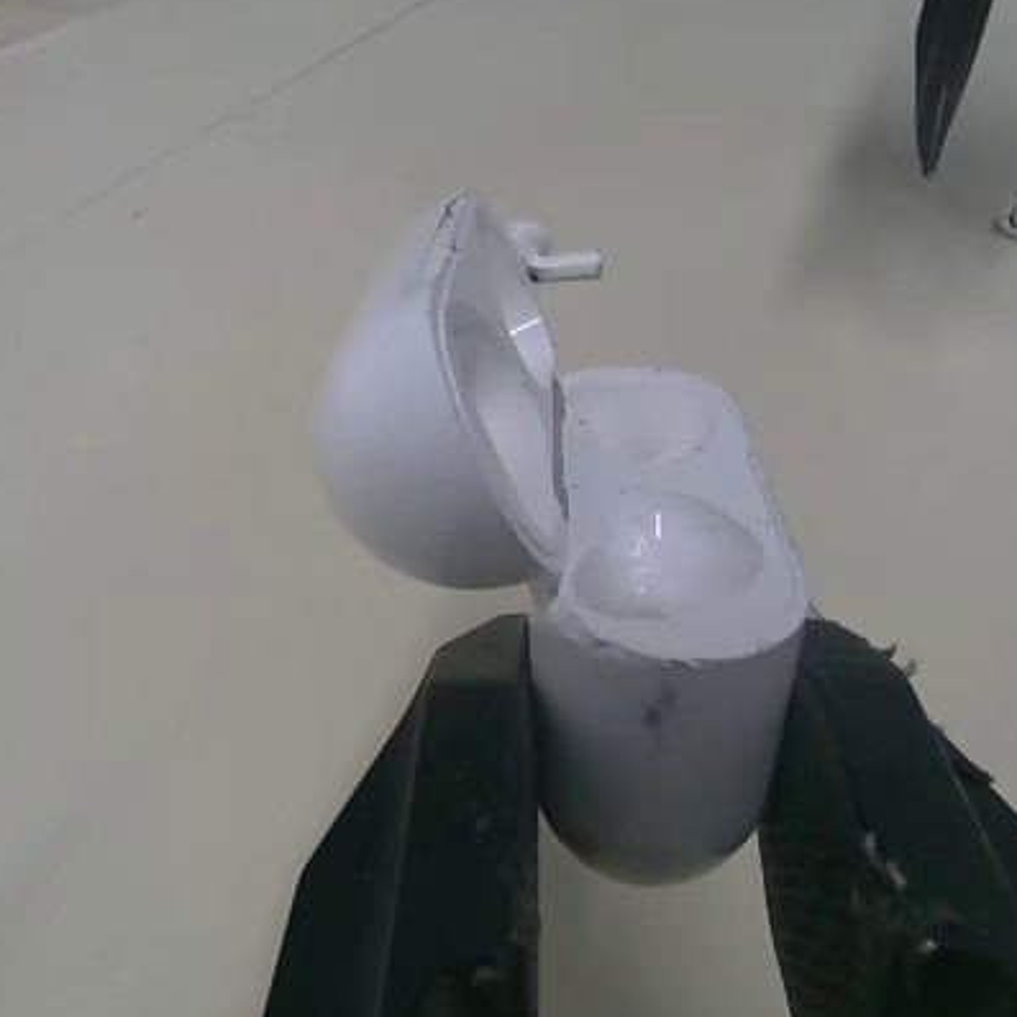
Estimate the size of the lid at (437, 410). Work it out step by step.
Real size ~ 3.1 cm
Endpoints: (426, 221), (448, 584)
Size in pixels = sqrt((448 - 426)**2 + (584 - 221)**2) = 364 px
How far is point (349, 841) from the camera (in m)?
0.07
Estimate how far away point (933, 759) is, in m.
0.07
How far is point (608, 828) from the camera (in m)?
0.08
